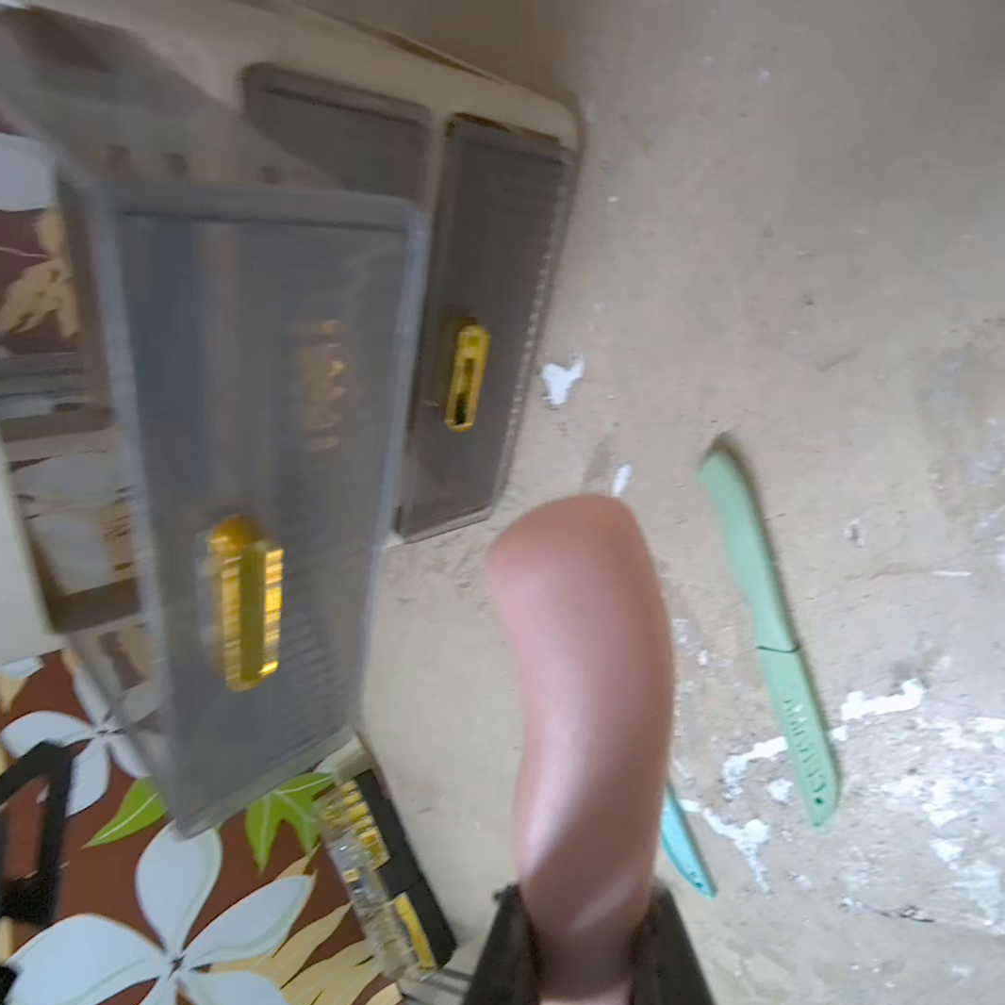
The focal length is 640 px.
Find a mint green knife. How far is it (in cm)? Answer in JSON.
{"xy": [743, 528], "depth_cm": 27.9}
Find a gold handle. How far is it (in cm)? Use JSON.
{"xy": [246, 563], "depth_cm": 15.2}
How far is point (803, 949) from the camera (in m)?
0.33
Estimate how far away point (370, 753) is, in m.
0.65
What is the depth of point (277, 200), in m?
0.12
